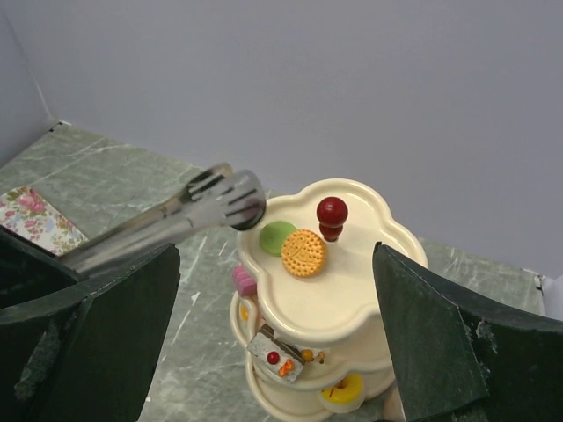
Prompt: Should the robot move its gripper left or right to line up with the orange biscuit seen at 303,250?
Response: Right.

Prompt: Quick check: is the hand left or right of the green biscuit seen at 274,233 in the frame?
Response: Right.

